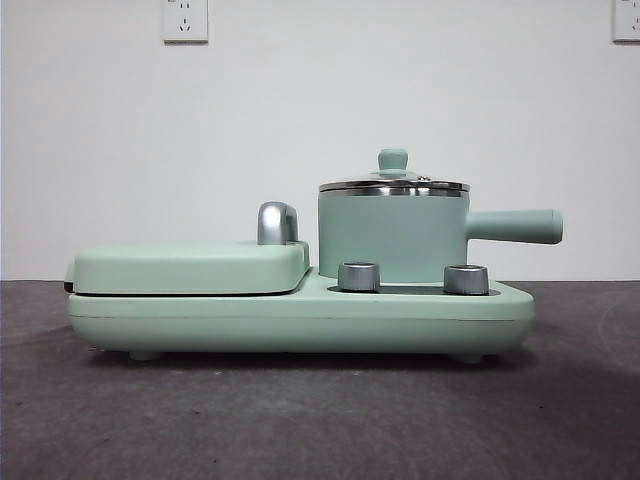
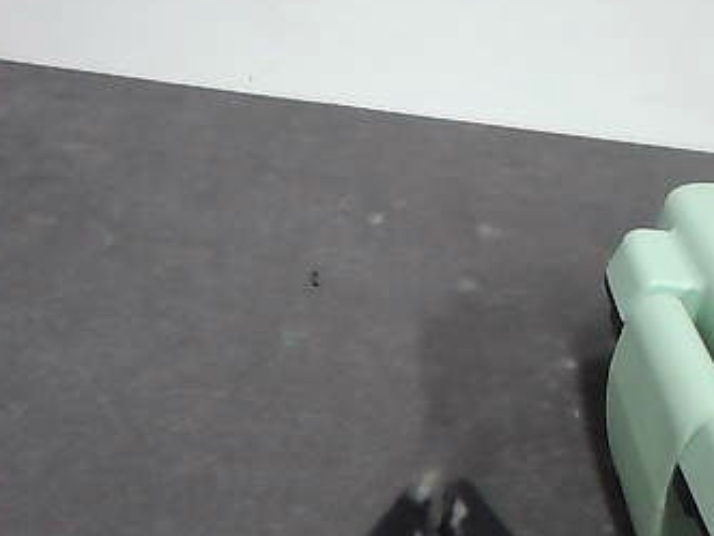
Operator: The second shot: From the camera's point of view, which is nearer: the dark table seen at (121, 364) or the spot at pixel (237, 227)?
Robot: dark table seen at (121, 364)
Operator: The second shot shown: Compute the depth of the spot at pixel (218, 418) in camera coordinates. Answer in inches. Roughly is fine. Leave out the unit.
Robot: 14
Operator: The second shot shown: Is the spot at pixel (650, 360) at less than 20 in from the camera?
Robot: yes
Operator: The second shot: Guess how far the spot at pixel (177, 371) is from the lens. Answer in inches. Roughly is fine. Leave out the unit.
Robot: 15
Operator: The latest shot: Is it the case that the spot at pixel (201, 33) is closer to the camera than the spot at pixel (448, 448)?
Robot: no
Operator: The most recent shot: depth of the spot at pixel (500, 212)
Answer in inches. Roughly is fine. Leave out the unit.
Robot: 22
